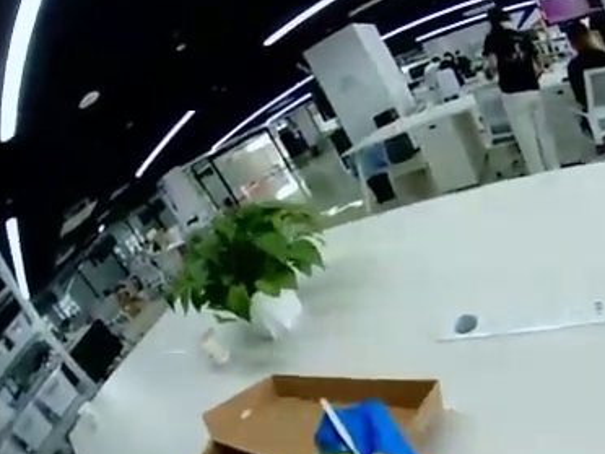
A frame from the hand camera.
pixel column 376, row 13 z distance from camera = 16.8 ft
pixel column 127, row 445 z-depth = 2.4 ft
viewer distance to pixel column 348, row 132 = 18.9 ft
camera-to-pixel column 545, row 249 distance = 1.7 ft
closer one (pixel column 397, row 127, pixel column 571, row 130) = Pixel column 571, row 130
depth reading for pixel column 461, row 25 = 16.7 ft
